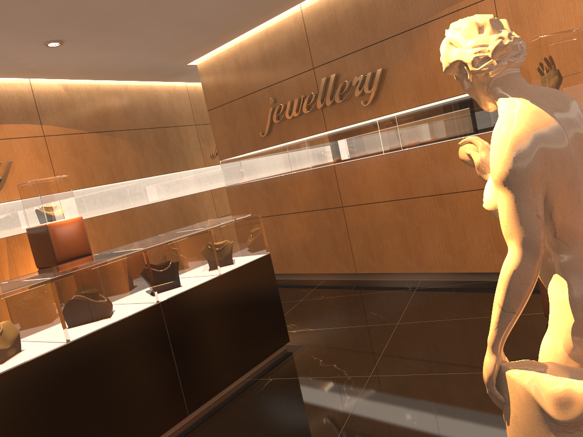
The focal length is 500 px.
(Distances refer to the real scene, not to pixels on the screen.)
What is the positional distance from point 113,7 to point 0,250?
315cm

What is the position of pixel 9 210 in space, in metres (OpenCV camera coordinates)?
(-3.36, -0.10, 6.02)

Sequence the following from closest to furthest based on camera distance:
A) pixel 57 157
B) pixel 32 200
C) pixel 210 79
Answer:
1. pixel 32 200
2. pixel 57 157
3. pixel 210 79

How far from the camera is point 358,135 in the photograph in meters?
5.69

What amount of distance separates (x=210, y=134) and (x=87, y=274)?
21.0 feet

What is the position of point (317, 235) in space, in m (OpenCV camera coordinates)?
(0.33, 0.21, 6.46)

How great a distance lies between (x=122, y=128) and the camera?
7.50 metres

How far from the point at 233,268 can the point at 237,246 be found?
178 mm

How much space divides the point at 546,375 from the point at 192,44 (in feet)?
19.8

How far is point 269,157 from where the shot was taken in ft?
22.2

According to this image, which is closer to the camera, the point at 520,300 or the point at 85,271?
the point at 520,300

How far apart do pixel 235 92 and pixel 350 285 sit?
3048mm

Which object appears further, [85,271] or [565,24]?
[565,24]

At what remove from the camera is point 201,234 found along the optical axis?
370 centimetres

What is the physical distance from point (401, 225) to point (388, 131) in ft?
3.39

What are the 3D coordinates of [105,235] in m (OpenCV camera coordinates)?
(-2.60, 0.24, 7.03)

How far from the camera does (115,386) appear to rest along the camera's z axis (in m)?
2.97

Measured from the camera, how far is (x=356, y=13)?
5.35 meters

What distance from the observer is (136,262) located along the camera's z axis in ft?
10.5

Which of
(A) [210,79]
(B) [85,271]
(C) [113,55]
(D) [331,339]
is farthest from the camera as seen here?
(A) [210,79]

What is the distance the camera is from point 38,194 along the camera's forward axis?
18.2 feet

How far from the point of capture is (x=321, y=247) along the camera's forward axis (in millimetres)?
6462
